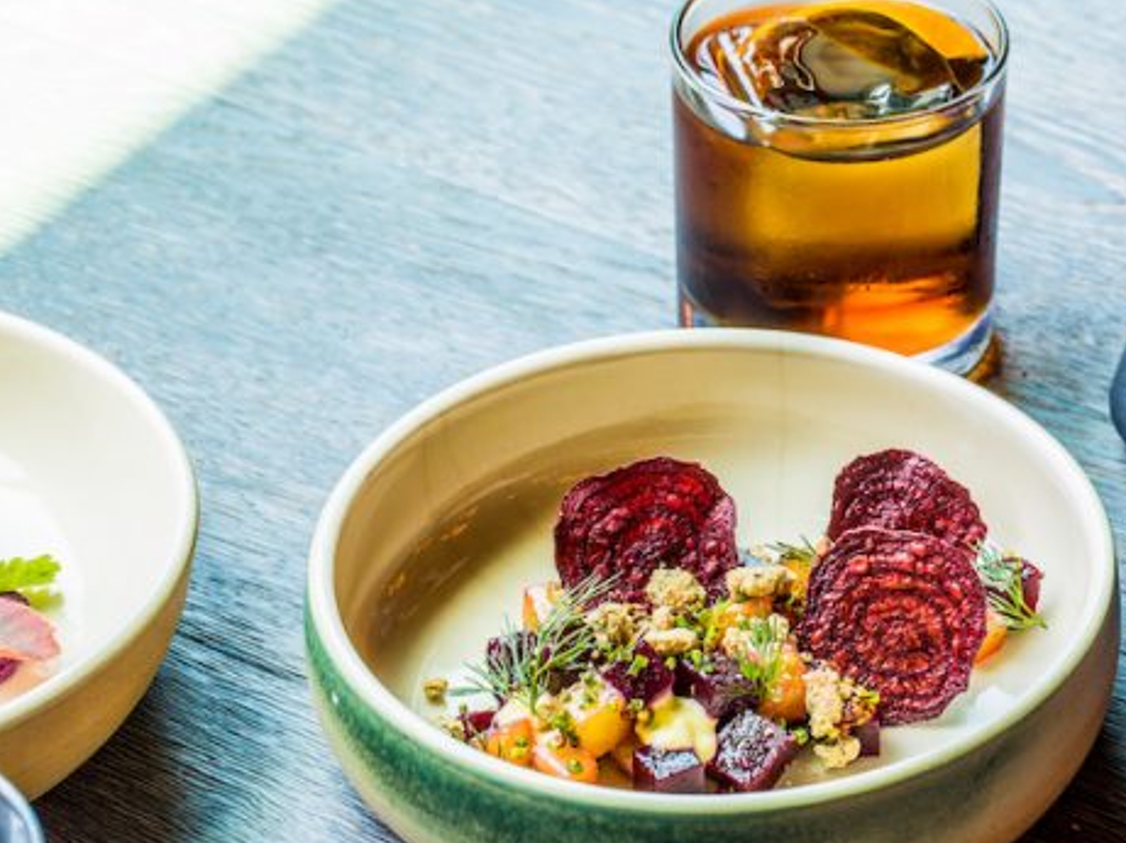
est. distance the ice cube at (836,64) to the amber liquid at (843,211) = 4.0 centimeters
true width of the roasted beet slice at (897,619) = 4.3 centimeters
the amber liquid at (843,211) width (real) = 8.1 centimeters
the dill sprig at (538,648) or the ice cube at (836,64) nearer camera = the dill sprig
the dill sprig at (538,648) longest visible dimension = 4.3 centimeters
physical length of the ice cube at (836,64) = 7.1 centimeters
